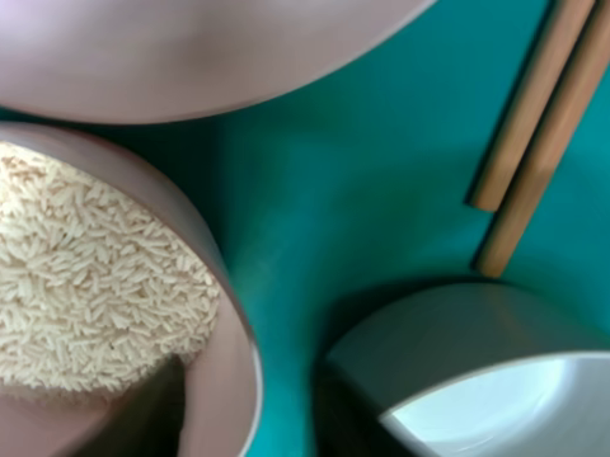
Work out how far the gripper fingertips are from the chopstick at <606, 27>. Reply in plain English. It measures 122 mm.
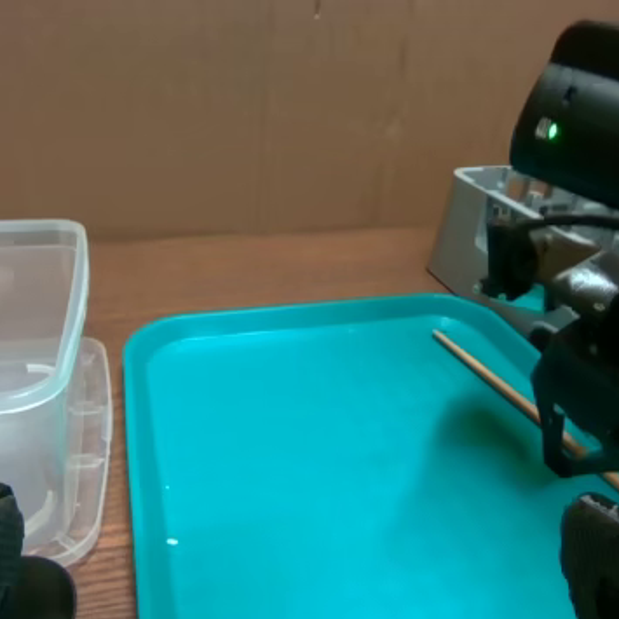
Work out how far the gripper fingertips are from the teal tray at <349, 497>. Reply in plain English. It measures 231 mm.
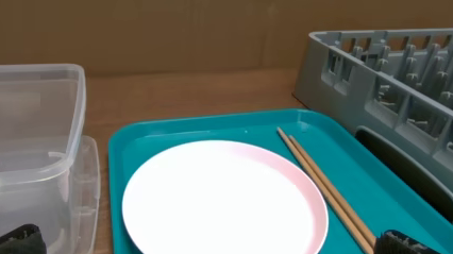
Work out how far the gripper fingertips are from the chopstick at <355, 226>. Reply in plain English. It measures 273 mm.
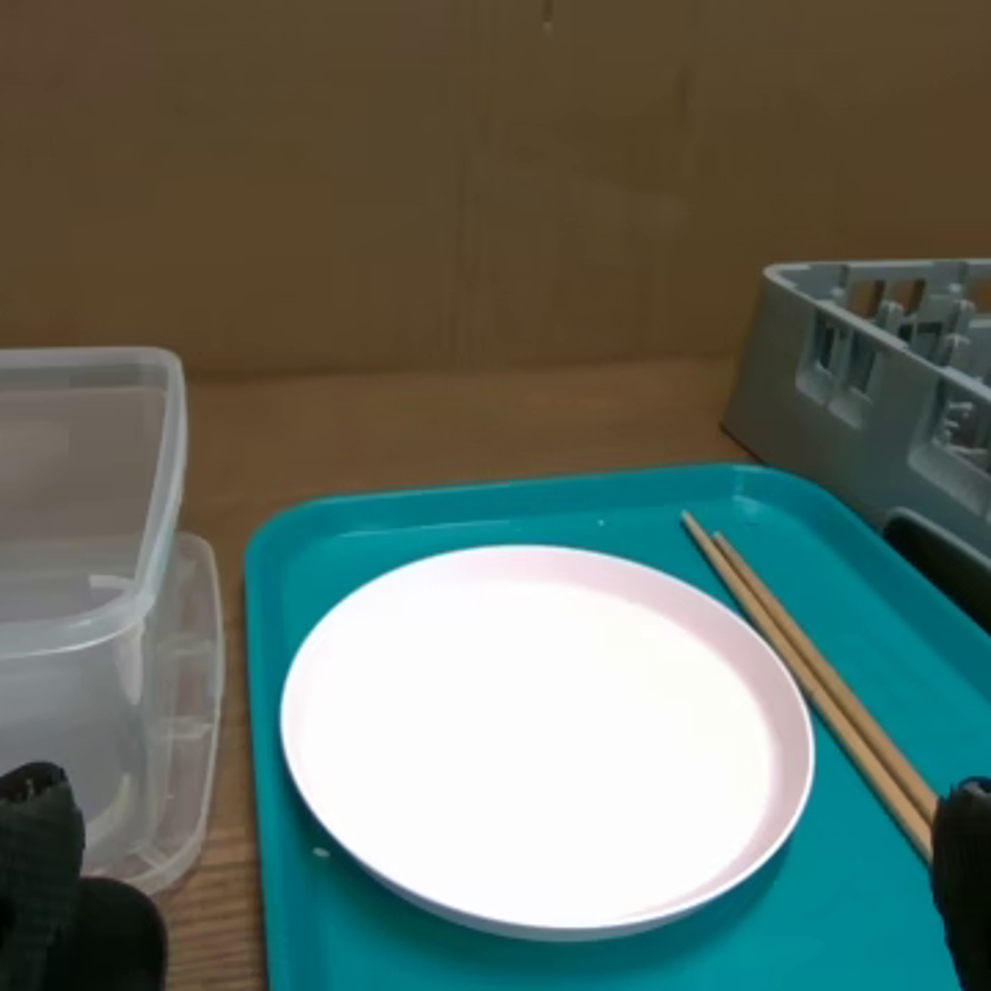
Work out how far the gripper fingertips are from the pale plate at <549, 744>. Reply in plain English. It measures 235 mm.
